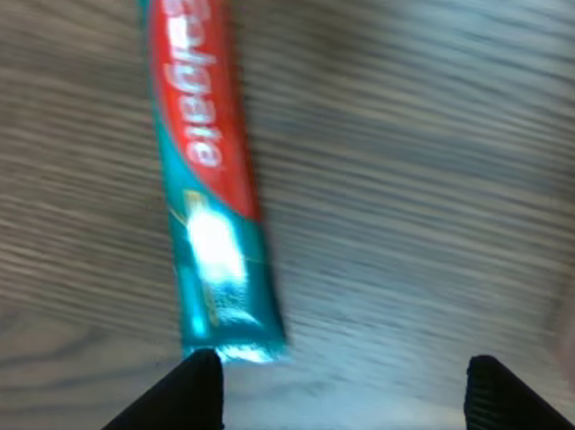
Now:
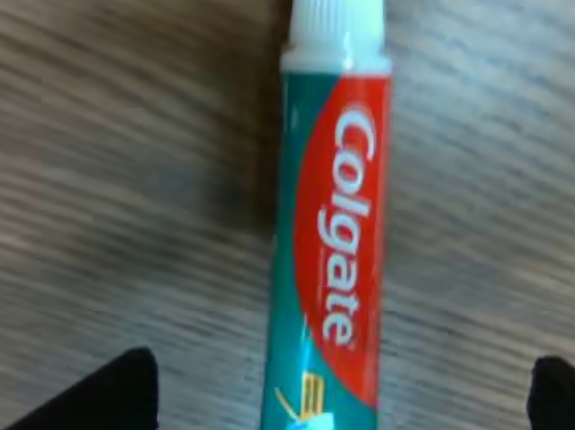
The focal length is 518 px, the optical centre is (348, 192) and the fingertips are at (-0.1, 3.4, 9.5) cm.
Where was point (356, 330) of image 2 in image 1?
[222, 155]
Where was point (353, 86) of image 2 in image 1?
out of view
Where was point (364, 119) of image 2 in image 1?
out of view
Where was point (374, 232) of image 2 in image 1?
[223, 77]
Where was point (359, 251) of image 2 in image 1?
[212, 93]
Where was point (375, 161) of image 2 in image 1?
[213, 24]
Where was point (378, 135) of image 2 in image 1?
[213, 5]
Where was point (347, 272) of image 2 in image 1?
[202, 109]
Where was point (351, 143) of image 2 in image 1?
[189, 11]
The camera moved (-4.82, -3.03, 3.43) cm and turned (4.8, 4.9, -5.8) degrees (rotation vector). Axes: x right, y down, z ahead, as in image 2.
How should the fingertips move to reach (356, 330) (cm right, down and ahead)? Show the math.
Same point in image 1: (222, 155)
Lens distortion: small
Without the rotation = (222, 155) rotated by (-4.8, -4.9, 5.8) degrees = (177, 183)
Disparity in x = 177 - 356 = -179 px
Pixels from centre = 177 - 348 = -171 px
Depth = (focal length × move right - pixels from centre × move ahead) / disparity = (518 × (-4.82) - (-171) × 3.43) / (-179) = (-2496.76 - (-586.53)) / (-179) = -1910.23 / (-179) = 10.7 cm
Right of the camera = (x - centre x) × depth / focal length = (356 - 348) × 10.7 / 518 = 0.2 cm
Down from the camera = (y - centre y) × depth / focal length = (330 - 192) × 10.7 / 518 = 2.9 cm
Offset = (right, down, depth) - fingertips = (0.2, 2.9, 10.7) - (-0.1, 3.4, 9.5) = (0.3, -0.5, 1.2) cm
Between the fingers? maybe
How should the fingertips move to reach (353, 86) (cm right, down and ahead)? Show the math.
Same point in image 1: out of view, so can't triangulate
Depth ≈ 9.2 cm
Right of the camera = (x - centre x) × depth / focal length = (353 - 348) × 9.2 / 518 = 0.1 cm
Down from the camera = (y - centre y) × depth / focal length = (86 - 192) × 9.2 / 518 = -1.9 cm
Offset = (right, down, depth) - fingertips = (0.1, -1.9, 9.2) - (-0.1, 3.4, 9.5) = (0.2, -5.3, -0.3) cm
Between the fingers? no
